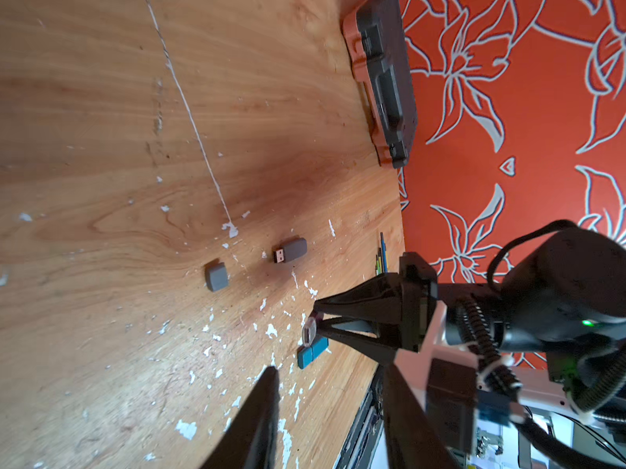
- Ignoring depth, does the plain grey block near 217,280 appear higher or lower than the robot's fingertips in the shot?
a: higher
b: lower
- a: higher
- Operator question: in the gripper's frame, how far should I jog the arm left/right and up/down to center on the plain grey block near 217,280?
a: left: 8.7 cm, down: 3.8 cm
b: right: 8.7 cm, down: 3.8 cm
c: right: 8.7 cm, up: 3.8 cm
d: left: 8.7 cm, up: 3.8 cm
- a: left: 8.7 cm, down: 3.8 cm
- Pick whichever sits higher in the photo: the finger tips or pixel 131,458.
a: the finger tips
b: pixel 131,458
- a: the finger tips
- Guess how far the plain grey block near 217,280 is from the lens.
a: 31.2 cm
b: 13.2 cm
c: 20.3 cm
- c: 20.3 cm
